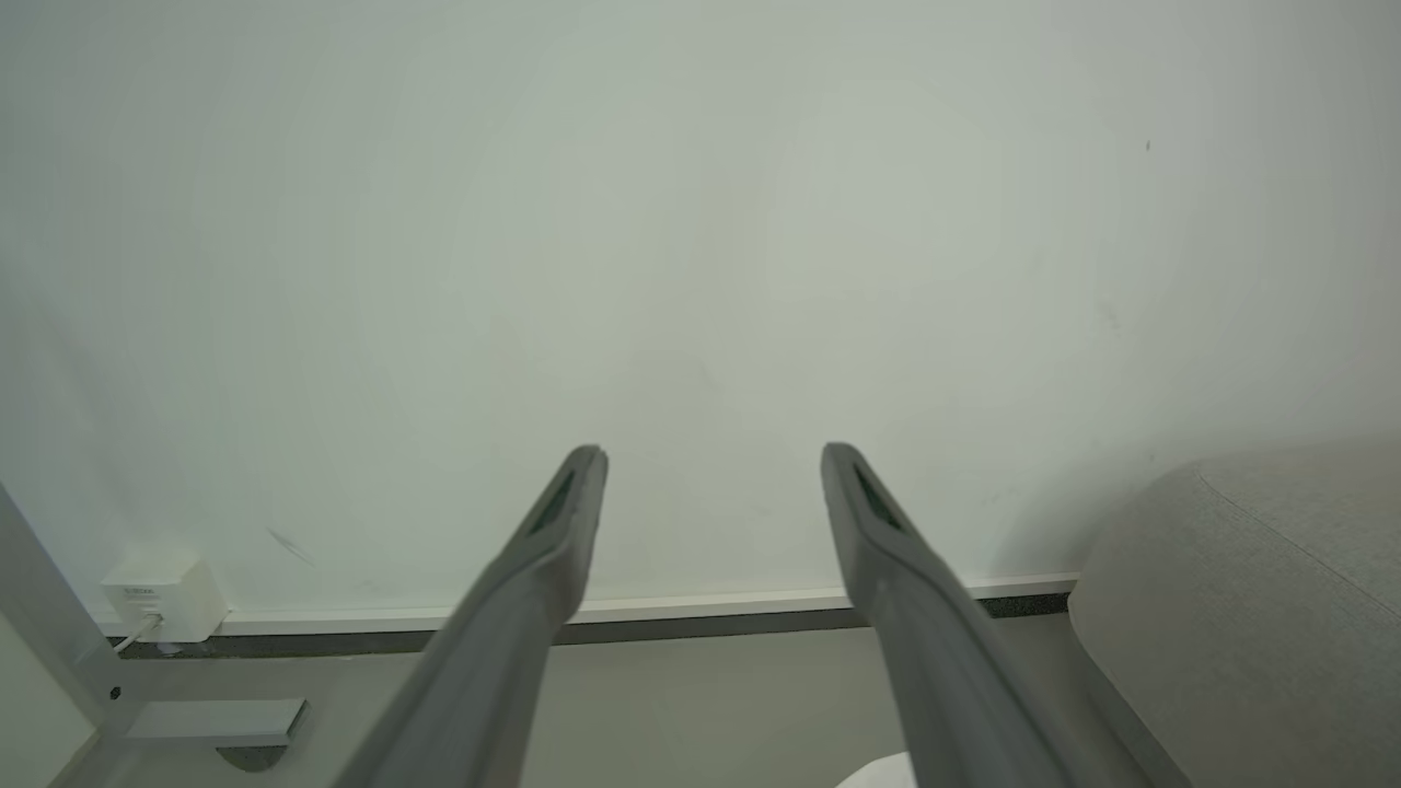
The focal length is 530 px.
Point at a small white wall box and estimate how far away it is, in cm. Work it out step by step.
Pixel: (162, 581)
Opposite edges: (125, 625), (212, 573)
Span in the image = sqrt((212 - 125)^2 + (625 - 573)^2) = 101 px
Real span: about 10.7 cm
Depth = focal length * real span / span in the image = 530 * 10.7 / 101 = 56.1 cm
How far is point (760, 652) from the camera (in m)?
0.699
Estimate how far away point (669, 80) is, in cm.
43.0
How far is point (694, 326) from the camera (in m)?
0.525
